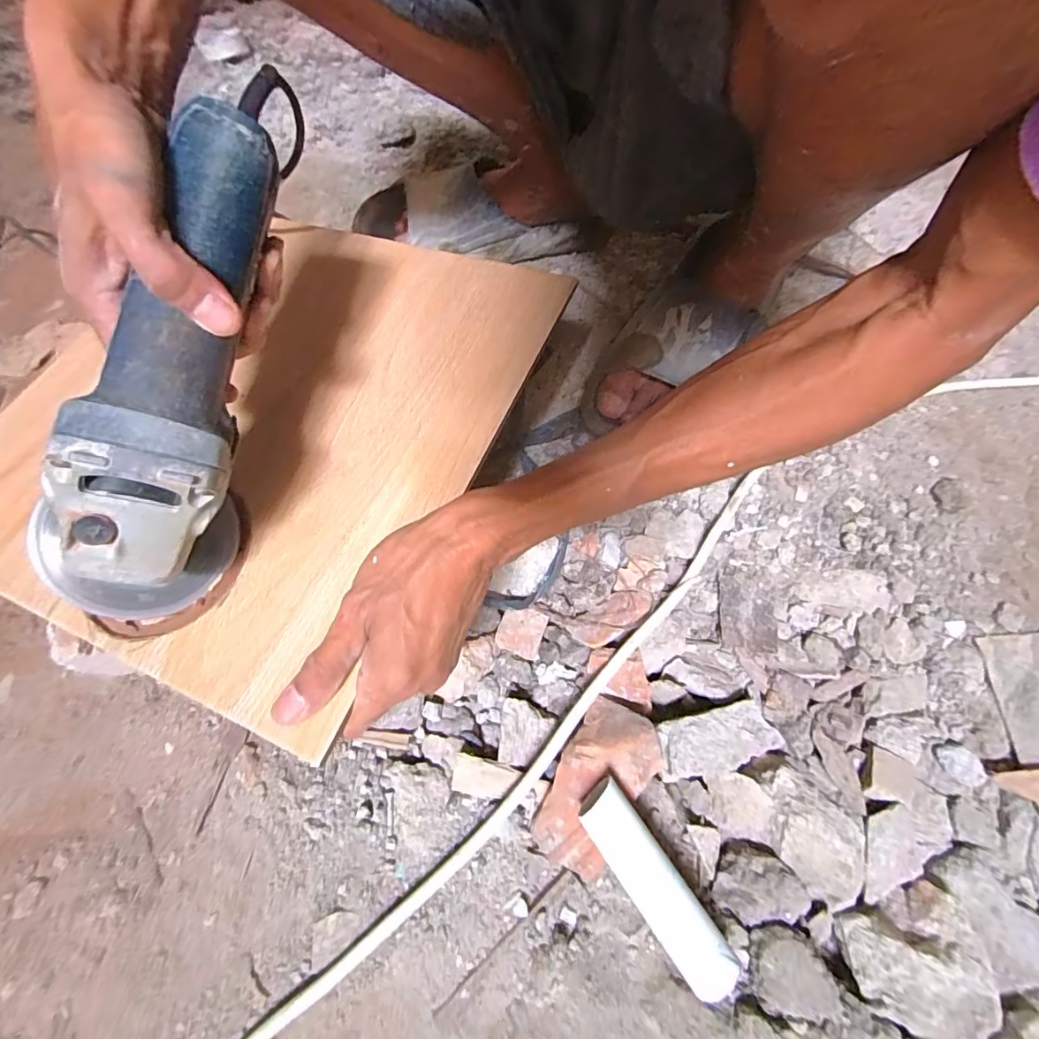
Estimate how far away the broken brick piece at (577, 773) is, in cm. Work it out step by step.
Edges: (637, 713), (556, 863)
Physical size ≈ 11.7 cm
Size in the image = √((637 - 556)² + (863 - 713)²) = 170 px
Focal length ≈ 500 px
Distance = focal length × physical size / size in the image = 500 × 11.7 / 170 = 34.4 cm
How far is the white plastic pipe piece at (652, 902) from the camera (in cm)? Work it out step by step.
Edges: (590, 790), (729, 997)
Physical size ≈ 15.3 cm
Size in the image = √((729 - 590)² + (997 - 790)²) = 249 px
Distance = focal length × physical size / size in the image = 500 × 15.3 / 249 = 30.7 cm
